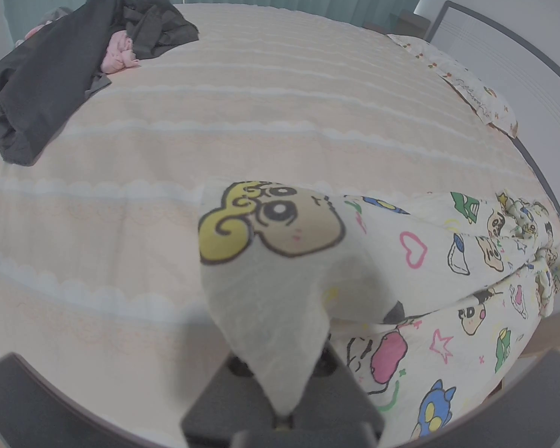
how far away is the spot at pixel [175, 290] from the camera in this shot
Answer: 0.102 m.
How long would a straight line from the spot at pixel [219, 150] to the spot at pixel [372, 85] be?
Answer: 0.307 m.
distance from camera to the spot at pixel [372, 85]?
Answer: 0.272 m.
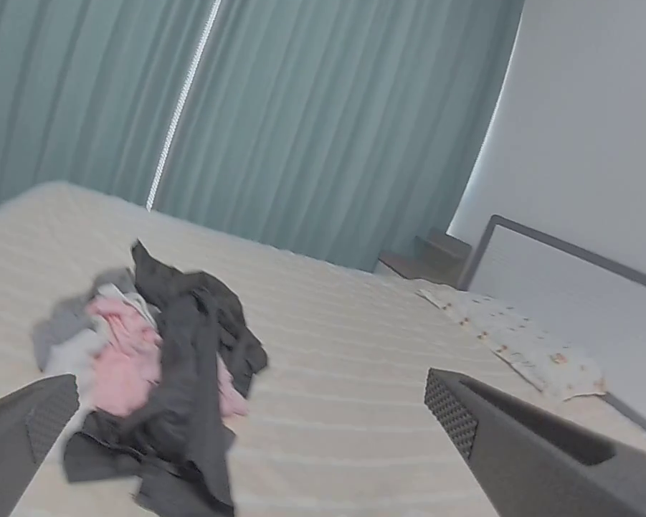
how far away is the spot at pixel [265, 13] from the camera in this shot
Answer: 1.411 m.
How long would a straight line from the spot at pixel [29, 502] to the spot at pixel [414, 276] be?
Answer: 1.923 m.
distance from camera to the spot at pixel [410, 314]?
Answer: 1.364 m.
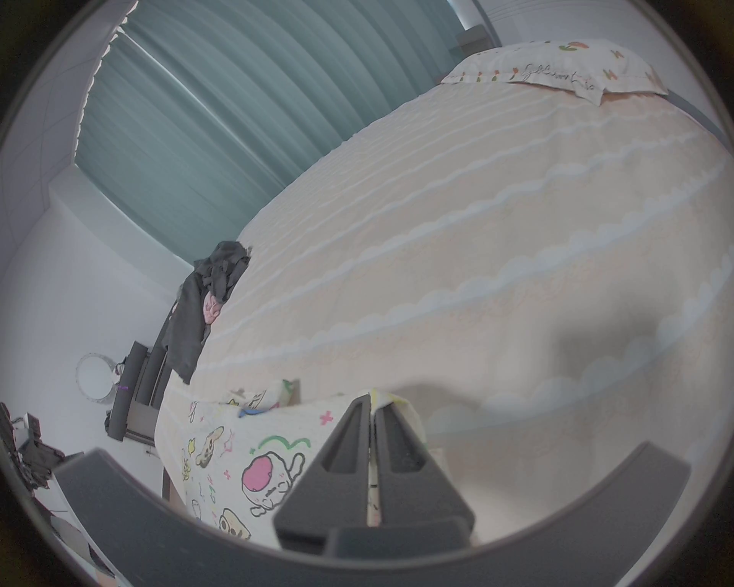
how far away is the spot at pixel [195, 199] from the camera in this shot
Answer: 1.327 m.
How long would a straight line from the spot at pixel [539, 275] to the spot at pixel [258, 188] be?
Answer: 1.803 m.
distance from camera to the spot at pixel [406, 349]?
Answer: 0.130 m.
